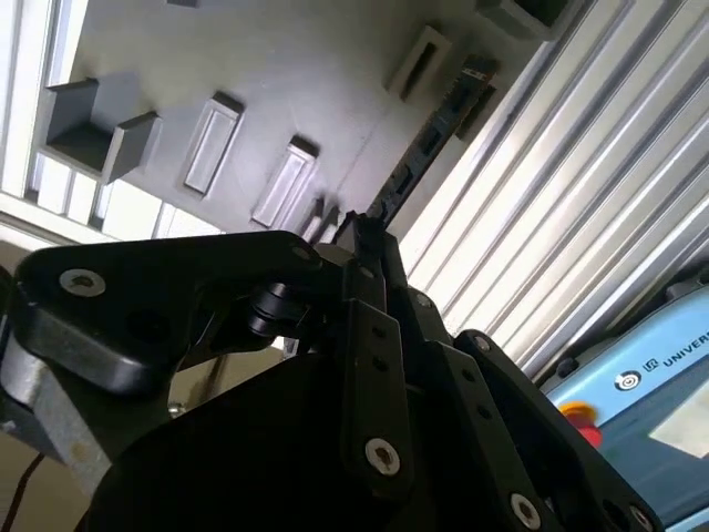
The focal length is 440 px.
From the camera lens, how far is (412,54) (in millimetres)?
208

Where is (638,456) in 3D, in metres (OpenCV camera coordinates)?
(0.223, 0.149, 0.338)

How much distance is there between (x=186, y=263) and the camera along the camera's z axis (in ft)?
0.285

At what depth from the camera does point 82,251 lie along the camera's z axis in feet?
0.251

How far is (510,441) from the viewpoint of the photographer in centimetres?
7.7

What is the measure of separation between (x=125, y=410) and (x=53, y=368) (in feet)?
0.042

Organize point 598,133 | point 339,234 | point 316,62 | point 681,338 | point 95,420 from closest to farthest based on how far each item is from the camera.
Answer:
1. point 95,420
2. point 339,234
3. point 316,62
4. point 598,133
5. point 681,338

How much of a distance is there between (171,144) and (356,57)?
114mm

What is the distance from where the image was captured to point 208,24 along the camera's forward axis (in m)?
0.219

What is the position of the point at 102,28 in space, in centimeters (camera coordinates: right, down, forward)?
(-12.7, -12.0, 22.0)

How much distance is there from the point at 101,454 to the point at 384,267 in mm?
95

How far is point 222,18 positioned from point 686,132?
265 mm

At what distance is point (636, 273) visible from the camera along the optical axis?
297 mm

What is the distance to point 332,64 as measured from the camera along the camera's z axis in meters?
0.228

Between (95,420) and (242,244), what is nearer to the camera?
(95,420)

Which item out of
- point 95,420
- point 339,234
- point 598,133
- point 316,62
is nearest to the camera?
point 95,420

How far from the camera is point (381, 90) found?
0.234 m

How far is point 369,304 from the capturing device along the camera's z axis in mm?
105

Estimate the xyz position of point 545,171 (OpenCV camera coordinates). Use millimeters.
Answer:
(116, -57, 264)

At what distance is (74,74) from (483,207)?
244 mm

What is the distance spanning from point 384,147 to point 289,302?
0.541 feet

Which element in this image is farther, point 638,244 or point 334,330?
point 638,244
